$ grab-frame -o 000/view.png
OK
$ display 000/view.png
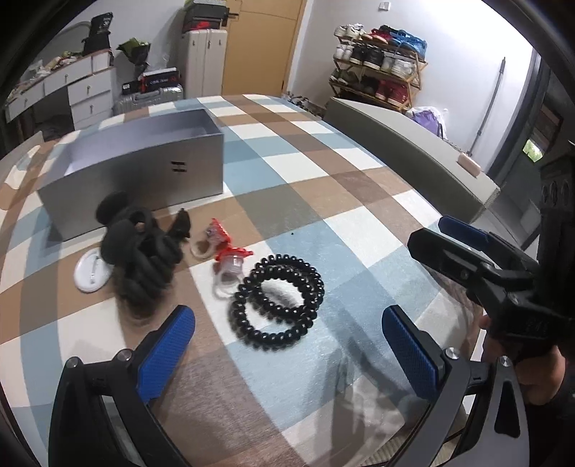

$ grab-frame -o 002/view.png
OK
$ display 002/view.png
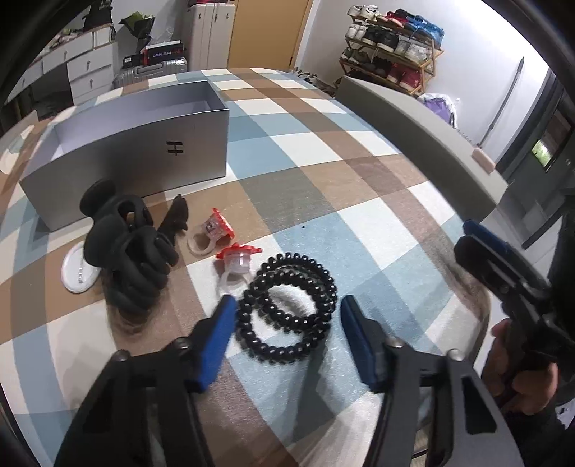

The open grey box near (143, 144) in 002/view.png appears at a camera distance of 11.7 cm.
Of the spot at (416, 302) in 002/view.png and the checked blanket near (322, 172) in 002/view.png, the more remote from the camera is the checked blanket near (322, 172) in 002/view.png.
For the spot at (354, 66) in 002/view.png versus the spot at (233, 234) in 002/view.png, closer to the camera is the spot at (233, 234) in 002/view.png.
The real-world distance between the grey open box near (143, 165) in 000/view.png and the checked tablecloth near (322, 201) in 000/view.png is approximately 17.7 cm.
